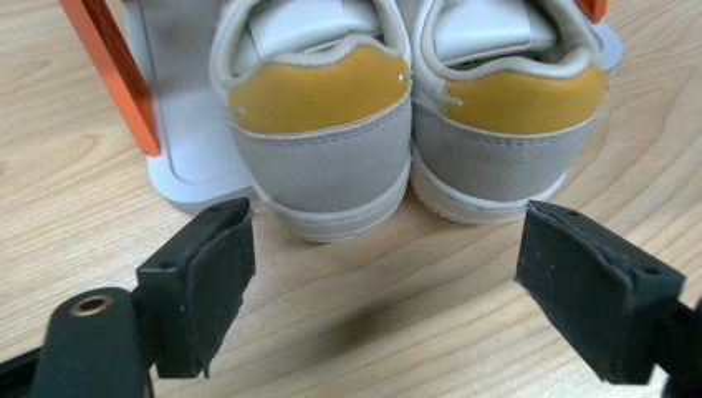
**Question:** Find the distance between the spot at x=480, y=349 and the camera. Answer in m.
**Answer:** 0.134 metres

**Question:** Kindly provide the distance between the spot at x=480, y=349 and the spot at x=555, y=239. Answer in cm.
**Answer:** 7.2 centimetres

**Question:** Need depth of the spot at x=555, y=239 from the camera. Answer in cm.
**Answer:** 8.0 centimetres

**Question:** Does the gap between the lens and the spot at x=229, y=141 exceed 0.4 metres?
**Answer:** no

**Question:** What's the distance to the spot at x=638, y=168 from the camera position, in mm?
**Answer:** 167 millimetres

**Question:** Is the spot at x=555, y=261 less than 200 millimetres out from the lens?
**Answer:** yes

